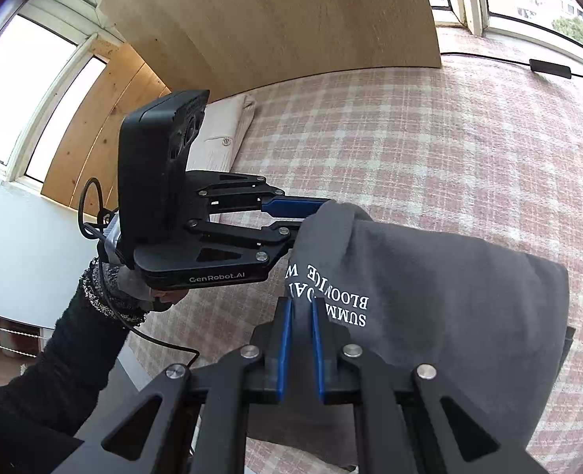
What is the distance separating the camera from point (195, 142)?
0.34 meters

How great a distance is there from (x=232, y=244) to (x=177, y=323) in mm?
258

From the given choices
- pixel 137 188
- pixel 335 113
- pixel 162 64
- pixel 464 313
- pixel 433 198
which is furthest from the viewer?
pixel 162 64

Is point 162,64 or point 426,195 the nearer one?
point 426,195

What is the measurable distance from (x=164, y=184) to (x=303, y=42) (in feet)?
1.05

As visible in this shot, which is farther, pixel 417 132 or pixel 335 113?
pixel 335 113

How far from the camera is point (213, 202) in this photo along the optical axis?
0.18m

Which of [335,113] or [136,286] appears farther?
[335,113]

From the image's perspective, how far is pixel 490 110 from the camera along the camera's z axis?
0.561 feet

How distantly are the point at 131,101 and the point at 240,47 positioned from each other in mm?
269

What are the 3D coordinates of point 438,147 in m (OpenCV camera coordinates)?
(0.145, -0.091, 0.198)

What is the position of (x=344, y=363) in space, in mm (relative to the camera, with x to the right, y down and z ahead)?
(17, 42, 72)

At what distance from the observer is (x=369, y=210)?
0.726ft

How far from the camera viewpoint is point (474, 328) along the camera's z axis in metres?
0.12

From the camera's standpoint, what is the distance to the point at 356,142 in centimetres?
24.8

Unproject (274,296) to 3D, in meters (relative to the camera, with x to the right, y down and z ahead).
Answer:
(-0.018, 0.061, 0.248)

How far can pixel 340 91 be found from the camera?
28.2 centimetres

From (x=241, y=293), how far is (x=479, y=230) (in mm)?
256

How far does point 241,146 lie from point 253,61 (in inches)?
6.47

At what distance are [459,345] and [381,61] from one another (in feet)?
1.12

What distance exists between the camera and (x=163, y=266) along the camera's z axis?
0.12m

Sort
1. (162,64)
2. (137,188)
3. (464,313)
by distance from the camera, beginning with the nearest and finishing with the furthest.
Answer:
(137,188), (464,313), (162,64)

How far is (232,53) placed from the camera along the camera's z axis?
1.064 feet
